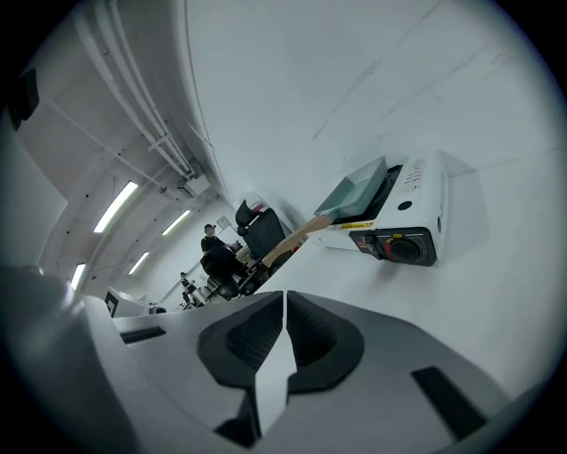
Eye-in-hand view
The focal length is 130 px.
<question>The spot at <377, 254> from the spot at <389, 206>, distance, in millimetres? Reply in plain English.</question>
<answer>The distance of the spot at <377, 254> from the spot at <389, 206> is about 89 millimetres.</answer>
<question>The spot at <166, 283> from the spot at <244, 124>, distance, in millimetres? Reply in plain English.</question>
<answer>The distance of the spot at <166, 283> from the spot at <244, 124> is about 5873 millimetres.</answer>
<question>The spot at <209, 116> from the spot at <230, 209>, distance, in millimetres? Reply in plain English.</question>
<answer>The distance of the spot at <209, 116> from the spot at <230, 209> is about 4632 millimetres.</answer>
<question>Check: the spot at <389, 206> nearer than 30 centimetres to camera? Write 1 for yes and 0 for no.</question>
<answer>1</answer>
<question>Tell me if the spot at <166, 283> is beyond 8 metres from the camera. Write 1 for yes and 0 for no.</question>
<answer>0</answer>
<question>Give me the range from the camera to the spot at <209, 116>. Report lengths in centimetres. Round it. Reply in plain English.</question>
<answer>The distance between the lens and the spot at <209, 116> is 93 centimetres.</answer>
